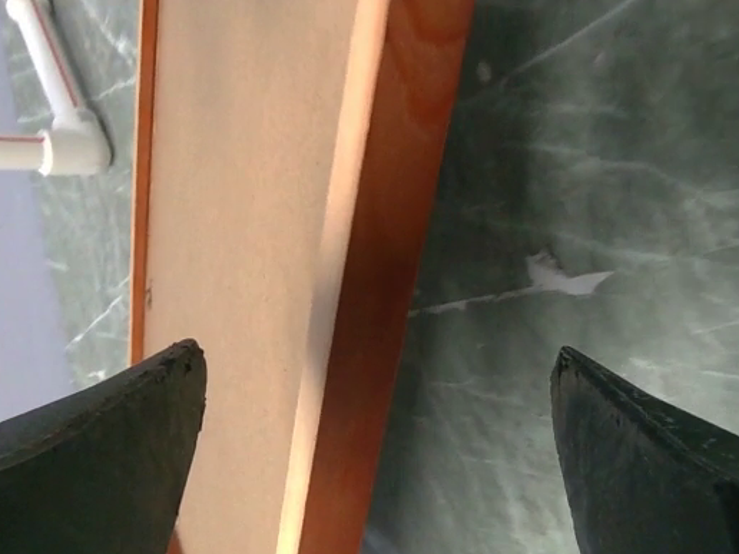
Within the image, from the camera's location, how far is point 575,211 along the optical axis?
0.694 feet

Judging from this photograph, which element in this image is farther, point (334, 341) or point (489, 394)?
point (489, 394)

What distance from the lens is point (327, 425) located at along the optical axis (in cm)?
15.0

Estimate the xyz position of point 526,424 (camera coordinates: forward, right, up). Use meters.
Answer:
(0.239, 0.062, -0.058)

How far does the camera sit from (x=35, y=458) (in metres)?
0.082

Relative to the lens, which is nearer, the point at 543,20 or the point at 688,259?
the point at 688,259

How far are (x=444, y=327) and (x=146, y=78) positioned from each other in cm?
26.5

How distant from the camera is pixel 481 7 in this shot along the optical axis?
0.753 ft

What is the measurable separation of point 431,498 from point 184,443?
0.176 m

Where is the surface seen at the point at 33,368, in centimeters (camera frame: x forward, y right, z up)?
(63.8, -33.8, -9.3)

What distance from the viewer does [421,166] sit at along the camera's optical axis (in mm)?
134

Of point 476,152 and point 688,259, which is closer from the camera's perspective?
point 688,259

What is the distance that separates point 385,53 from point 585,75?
0.112 m

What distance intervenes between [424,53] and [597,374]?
0.072m

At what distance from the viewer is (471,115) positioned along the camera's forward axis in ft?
0.783

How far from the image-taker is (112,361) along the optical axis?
22.00 inches

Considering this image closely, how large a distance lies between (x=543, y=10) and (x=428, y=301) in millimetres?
122

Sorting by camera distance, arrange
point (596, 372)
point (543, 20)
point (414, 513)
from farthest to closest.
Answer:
1. point (414, 513)
2. point (543, 20)
3. point (596, 372)

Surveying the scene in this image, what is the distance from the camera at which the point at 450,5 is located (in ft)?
0.400

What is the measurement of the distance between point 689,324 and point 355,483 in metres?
0.114

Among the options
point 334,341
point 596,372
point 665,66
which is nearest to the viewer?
point 596,372

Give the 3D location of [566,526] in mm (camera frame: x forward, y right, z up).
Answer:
(231, 76, -96)

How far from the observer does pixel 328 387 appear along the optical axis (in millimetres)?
145
